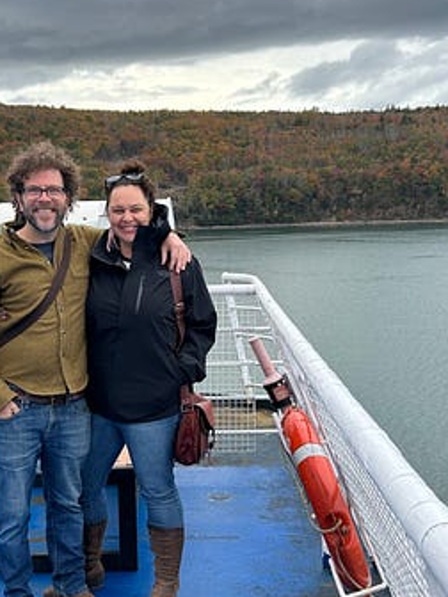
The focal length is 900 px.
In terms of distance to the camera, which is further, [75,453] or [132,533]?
[132,533]

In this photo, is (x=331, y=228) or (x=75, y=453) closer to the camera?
(x=75, y=453)

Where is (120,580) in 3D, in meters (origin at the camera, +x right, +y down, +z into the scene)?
(-0.34, 0.93, 2.92)

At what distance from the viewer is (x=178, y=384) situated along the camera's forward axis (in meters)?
2.40

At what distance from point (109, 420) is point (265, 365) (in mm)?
813

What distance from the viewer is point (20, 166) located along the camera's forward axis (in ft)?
7.41

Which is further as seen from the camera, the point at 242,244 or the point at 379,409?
the point at 242,244

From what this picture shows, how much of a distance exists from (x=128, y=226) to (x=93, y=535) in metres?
1.02

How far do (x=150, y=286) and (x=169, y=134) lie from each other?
5830 centimetres

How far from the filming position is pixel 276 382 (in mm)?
2935

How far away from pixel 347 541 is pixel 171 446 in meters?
0.59

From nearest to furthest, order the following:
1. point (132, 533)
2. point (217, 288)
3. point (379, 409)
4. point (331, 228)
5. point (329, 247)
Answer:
point (132, 533) < point (217, 288) < point (379, 409) < point (329, 247) < point (331, 228)

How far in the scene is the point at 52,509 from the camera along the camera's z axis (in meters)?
2.47

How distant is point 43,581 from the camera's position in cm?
290

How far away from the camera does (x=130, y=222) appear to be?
2299mm

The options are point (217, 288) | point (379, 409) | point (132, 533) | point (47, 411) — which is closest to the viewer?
point (47, 411)

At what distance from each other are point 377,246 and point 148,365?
40.8 m

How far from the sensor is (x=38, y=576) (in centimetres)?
294

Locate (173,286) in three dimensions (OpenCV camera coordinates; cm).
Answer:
(-13, -3, 235)

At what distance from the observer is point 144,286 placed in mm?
2318

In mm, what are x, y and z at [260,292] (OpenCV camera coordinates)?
(162, -27, 4059)

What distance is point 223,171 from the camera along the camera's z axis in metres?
54.1

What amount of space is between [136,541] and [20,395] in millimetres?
882
